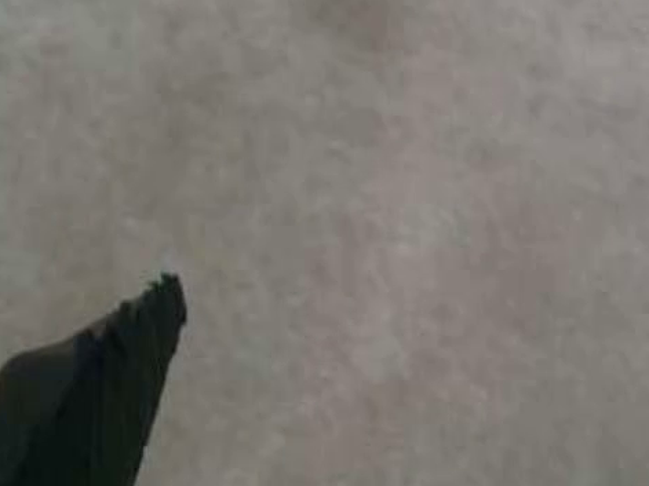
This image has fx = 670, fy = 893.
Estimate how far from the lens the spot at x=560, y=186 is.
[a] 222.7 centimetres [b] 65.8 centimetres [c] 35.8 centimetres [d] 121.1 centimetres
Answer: [c] 35.8 centimetres
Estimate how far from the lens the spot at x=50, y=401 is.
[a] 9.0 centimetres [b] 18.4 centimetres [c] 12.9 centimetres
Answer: [a] 9.0 centimetres
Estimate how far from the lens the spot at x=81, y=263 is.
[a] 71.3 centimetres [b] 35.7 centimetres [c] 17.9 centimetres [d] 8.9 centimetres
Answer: [b] 35.7 centimetres
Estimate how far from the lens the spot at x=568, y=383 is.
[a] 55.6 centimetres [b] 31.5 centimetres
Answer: [b] 31.5 centimetres
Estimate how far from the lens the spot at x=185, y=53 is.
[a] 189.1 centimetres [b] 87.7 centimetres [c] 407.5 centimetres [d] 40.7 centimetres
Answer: [d] 40.7 centimetres
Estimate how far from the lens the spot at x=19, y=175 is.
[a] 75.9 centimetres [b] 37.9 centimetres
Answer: [b] 37.9 centimetres
